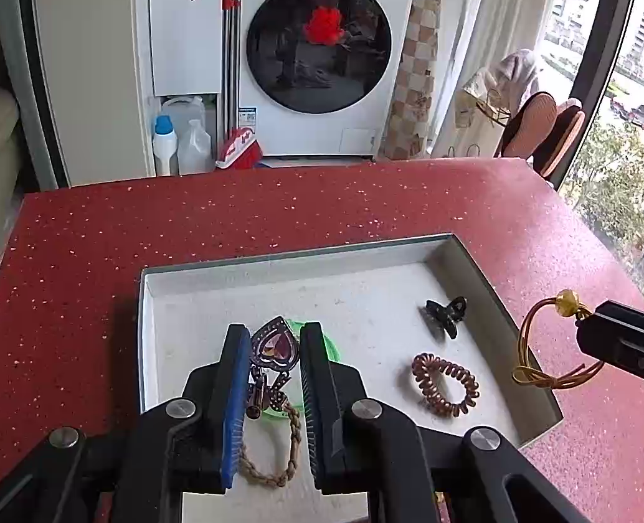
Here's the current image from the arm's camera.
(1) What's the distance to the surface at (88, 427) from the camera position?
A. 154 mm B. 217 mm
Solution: B.
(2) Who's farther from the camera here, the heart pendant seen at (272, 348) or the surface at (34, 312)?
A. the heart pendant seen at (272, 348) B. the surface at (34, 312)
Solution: B.
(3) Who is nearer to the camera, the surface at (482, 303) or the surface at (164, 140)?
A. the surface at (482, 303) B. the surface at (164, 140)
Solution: A.
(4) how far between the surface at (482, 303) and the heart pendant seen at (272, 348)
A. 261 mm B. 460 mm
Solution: A.
